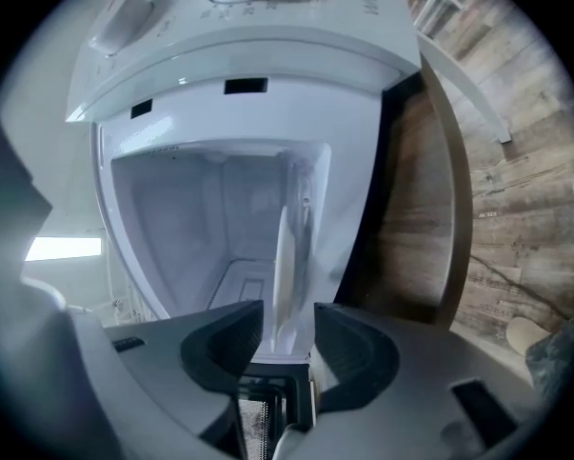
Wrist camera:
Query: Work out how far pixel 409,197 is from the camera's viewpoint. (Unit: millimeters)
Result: 71 mm.
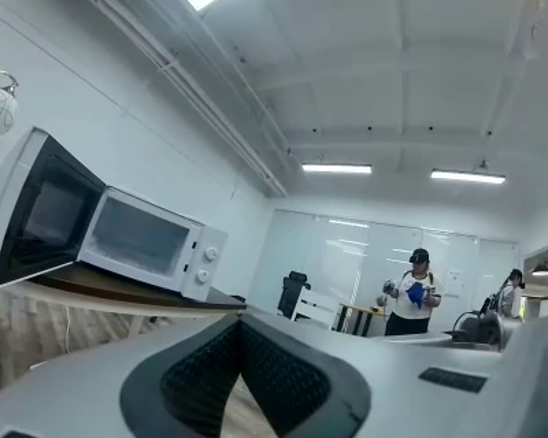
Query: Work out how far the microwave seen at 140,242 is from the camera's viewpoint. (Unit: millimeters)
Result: 646 mm.
